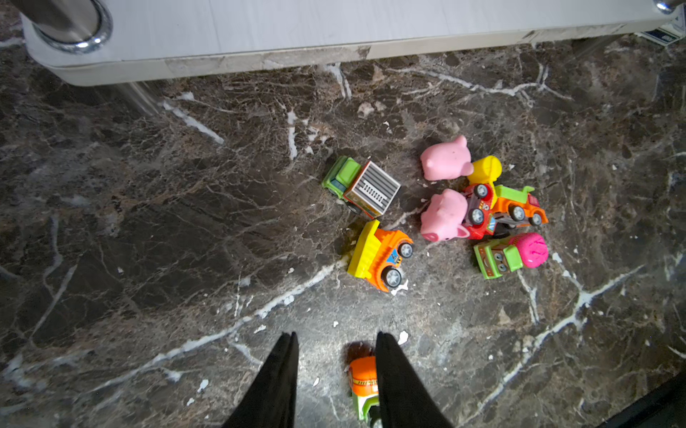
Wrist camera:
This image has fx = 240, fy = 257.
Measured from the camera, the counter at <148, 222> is 17 centimetres away.
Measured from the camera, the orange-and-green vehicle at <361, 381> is 17 centimetres away.
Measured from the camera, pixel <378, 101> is 22 centimetres away.
